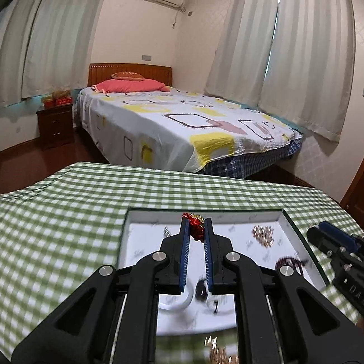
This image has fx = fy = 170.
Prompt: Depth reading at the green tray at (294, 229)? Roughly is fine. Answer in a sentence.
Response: It's roughly 291 mm from the lens.

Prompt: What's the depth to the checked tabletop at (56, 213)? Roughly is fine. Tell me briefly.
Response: Depth: 291 mm.

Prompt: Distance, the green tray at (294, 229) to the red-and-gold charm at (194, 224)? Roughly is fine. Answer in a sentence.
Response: It comes to 291 mm.

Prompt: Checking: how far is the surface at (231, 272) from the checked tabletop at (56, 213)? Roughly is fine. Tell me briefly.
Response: Best guess: 366 mm.

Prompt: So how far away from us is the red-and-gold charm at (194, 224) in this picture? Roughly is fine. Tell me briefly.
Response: 118 mm from the camera.

